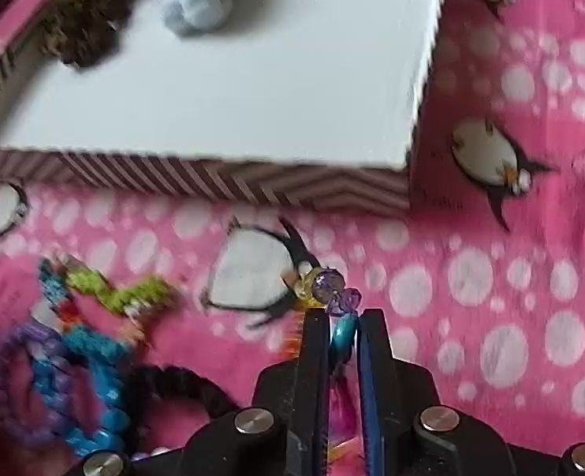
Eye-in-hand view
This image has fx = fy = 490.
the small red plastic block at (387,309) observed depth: no small red plastic block in view
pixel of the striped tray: (186,180)
